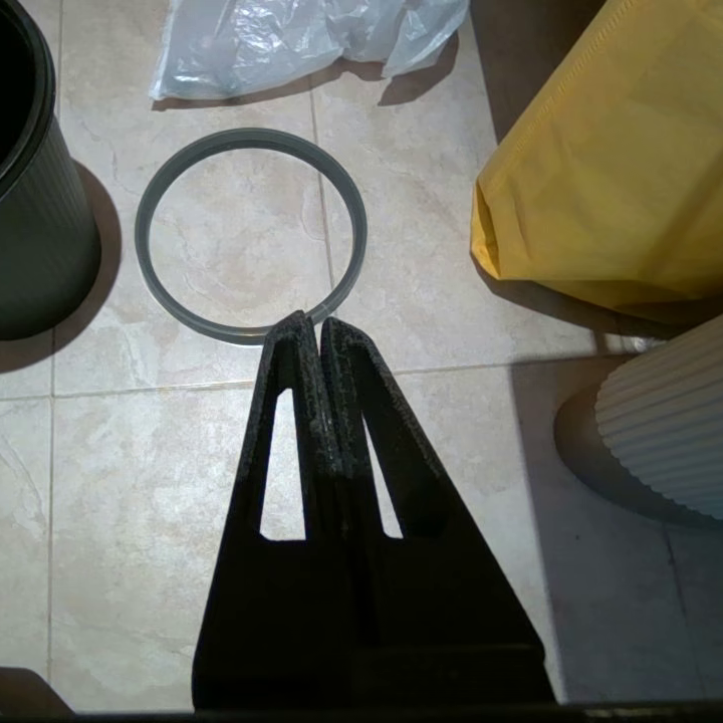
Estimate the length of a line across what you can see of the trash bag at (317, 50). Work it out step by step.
Actual size ≈ 31.0 cm
Edge pixels: (162, 50), (440, 50)
Size in the image = 440 − 162 = 278 px
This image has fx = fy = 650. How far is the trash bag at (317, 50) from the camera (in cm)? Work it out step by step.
Distance from the camera = focal length × actual size ÷ size in the image = 650 × 31.0 ÷ 278 = 72.5 cm
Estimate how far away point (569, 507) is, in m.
0.650
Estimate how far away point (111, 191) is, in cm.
74.1
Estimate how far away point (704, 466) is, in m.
0.479
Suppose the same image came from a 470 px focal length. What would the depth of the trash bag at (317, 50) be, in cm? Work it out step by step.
Distance from the camera = focal length × actual size ÷ size in the image = 470 × 31.0 ÷ 278 = 52.4 cm
